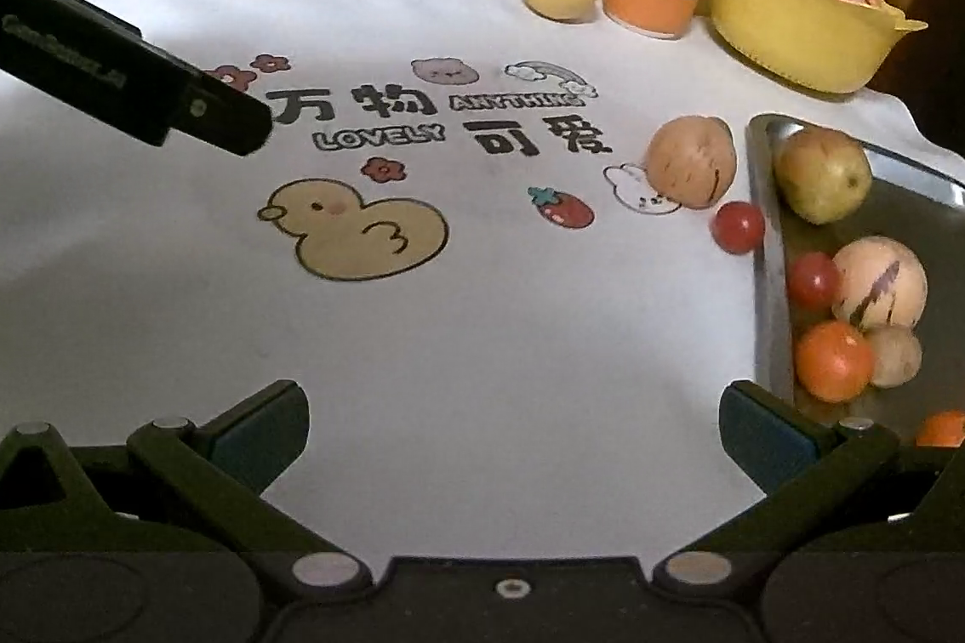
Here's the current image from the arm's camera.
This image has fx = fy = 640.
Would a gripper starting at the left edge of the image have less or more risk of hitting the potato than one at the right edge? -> Less.
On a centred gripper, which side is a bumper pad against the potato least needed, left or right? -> Left.
